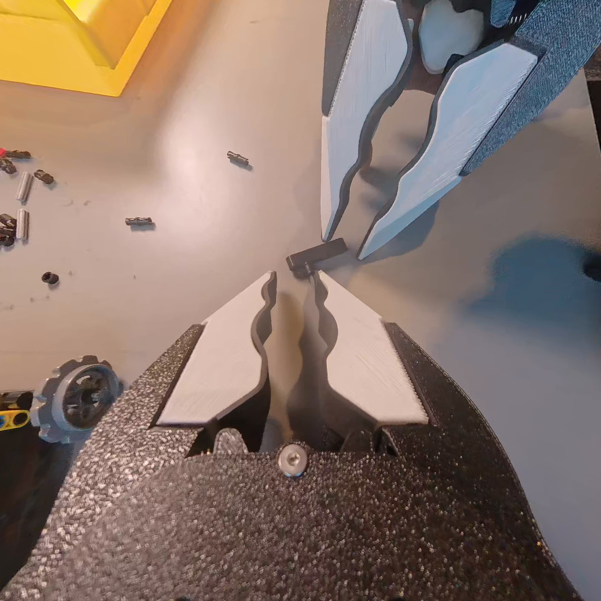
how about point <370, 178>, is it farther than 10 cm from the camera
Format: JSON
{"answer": true}
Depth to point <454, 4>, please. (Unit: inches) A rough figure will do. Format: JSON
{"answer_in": 4}
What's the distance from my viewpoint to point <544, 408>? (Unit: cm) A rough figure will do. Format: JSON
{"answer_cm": 14}
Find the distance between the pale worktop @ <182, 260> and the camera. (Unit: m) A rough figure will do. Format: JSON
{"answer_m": 0.17}
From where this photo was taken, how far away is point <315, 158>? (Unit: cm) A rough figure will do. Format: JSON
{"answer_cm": 19}
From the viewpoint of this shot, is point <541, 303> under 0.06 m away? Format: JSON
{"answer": false}
